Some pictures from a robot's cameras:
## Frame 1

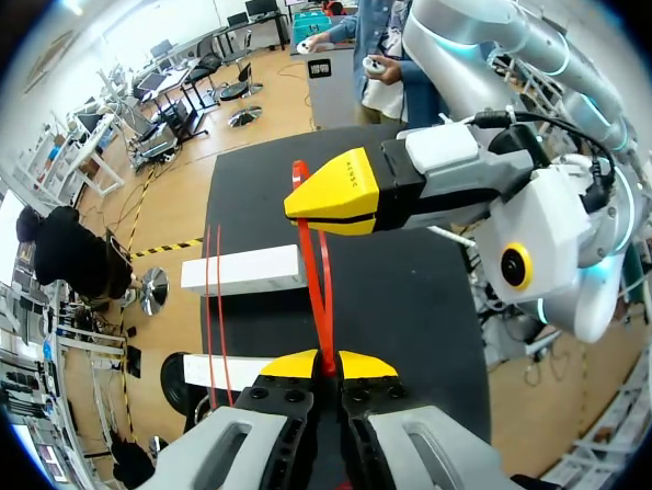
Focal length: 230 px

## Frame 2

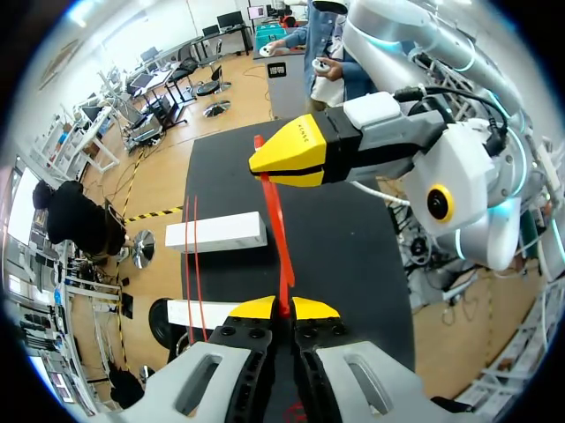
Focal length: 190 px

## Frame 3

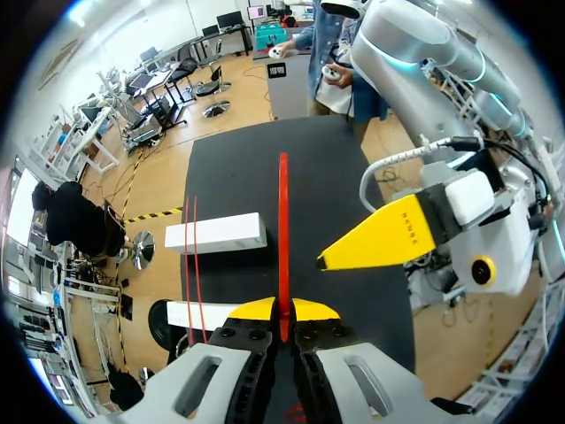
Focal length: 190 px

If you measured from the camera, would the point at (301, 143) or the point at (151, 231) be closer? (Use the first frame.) Should be the point at (301, 143).
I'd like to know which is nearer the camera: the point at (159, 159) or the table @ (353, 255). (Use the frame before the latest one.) The table @ (353, 255).
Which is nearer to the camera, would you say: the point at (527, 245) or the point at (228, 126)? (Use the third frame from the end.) The point at (527, 245) is closer.
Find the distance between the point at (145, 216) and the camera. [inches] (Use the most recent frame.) It's roughly 61.0 inches from the lens.
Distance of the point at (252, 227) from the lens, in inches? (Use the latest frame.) Estimated at 17.5 inches.
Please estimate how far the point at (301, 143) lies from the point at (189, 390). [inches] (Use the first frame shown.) About 36.1 inches.
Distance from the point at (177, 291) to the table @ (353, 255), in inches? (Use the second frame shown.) 54.2 inches or so.
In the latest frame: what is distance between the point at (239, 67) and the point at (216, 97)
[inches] The distance is about 45.9 inches.
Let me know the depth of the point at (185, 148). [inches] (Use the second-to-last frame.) It's roughly 71.1 inches from the lens.
